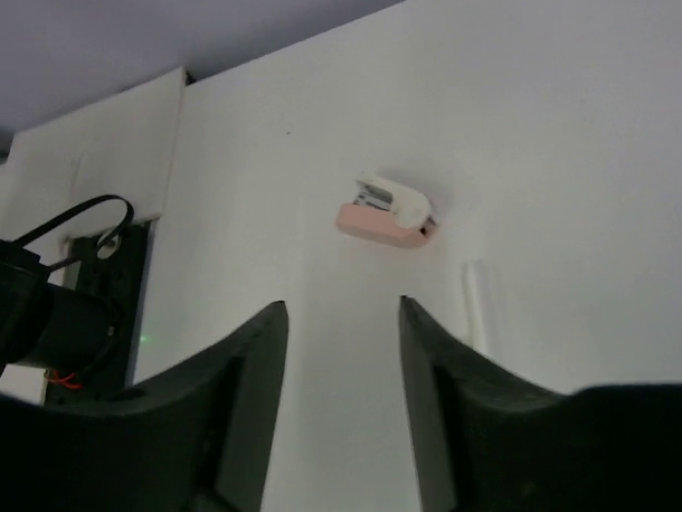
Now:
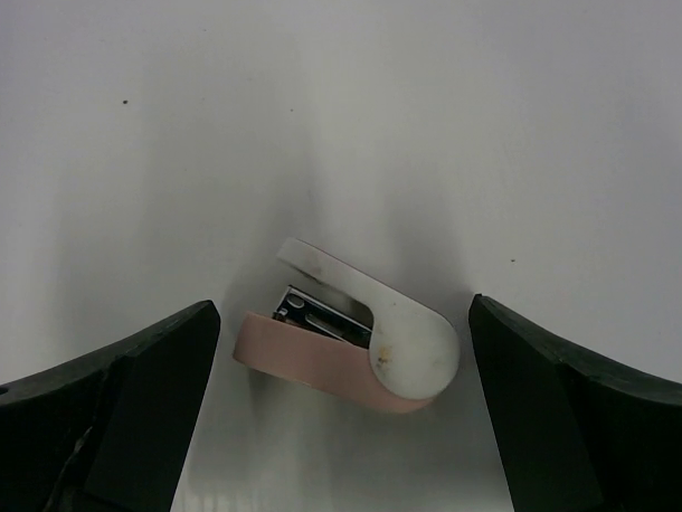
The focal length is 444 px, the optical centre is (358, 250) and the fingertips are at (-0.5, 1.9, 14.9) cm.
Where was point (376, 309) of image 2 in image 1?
[394, 193]
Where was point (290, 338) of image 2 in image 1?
[359, 210]
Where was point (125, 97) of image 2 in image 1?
[288, 130]
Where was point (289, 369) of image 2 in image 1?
[358, 223]
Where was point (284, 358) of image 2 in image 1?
[356, 219]
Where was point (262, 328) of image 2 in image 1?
[348, 207]
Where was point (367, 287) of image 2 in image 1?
[391, 185]
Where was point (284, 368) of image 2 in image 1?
[356, 223]
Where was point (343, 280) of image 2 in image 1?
[381, 184]
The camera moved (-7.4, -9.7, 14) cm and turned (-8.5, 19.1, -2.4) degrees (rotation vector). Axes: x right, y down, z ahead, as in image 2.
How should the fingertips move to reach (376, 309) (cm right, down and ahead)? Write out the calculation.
Same point in image 1: (394, 193)
Lens distortion: small
Without the rotation = (394, 193) rotated by (8.5, -19.1, 2.4) degrees = (246, 119)
Shift in y = 119 - 309 = -190 px
Pixels from centre = 119 - 250 = -131 px
Depth = (focal length × move down - pixels from centre × move ahead) / shift = (444 × (-9.7) - (-131) × 14) / (-190) = (-4306.8 - (-1834)) / (-190) = -2472.8 / (-190) = 13.0 cm
Right of the camera = (x - centre x) × depth / focal length = (376 - 358) × 13.0 / 444 = 0.5 cm
Down from the camera = (y - centre y) × depth / focal length = (309 - 250) × 13.0 / 444 = 1.7 cm
From the fingertips = (right, down, depth) - fingertips = (0.5, 1.7, 13.0) - (-0.5, 1.9, 14.9) = (1.0, -0.2, -1.9) cm
Is that point where the fingertips would close? maybe
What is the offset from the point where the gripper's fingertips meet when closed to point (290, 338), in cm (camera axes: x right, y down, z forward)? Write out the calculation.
Same point in image 1: (359, 210)
Lens distortion: small
Without the rotation = (359, 210) rotated by (8.5, -19.1, 2.4) degrees = (206, 134)
Shift in y = 134 - 338 = -204 px
Pixels from centre = 134 - 250 = -116 px
Depth = (focal length × move down - pixels from centre × move ahead) / shift = (444 × (-9.7) - (-116) × 14) / (-204) = (-4306.8 - (-1624)) / (-204) = -2682.8 / (-204) = 13.2 cm
Right of the camera = (x - centre x) × depth / focal length = (290 - 358) × 13.2 / 444 = -2.0 cm
Down from the camera = (y - centre y) × depth / focal length = (338 - 250) × 13.2 / 444 = 2.6 cm
From the fingertips = (right, down, depth) - fingertips = (-2.0, 2.6, 13.2) - (-0.5, 1.9, 14.9) = (-1.5, 0.7, -1.7) cm
Is that point where the fingertips would close? yes
